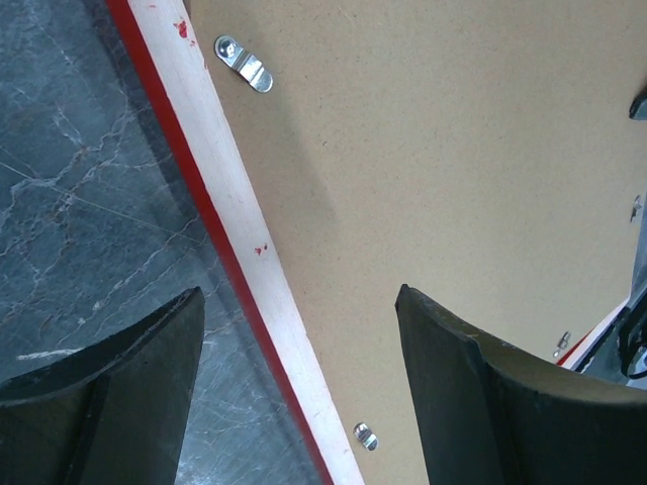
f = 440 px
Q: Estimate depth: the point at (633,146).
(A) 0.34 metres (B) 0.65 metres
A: A
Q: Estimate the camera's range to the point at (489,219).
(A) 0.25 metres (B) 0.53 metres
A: A
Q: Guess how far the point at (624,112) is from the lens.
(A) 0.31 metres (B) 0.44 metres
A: A
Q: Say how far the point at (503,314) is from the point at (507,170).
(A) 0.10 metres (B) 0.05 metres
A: A
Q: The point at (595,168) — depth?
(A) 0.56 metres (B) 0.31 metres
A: B
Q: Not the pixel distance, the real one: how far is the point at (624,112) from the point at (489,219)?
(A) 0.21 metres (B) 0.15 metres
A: B
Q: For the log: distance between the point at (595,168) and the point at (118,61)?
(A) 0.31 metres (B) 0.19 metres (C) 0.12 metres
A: A
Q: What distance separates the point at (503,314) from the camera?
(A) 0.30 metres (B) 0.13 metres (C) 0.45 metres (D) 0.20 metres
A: A
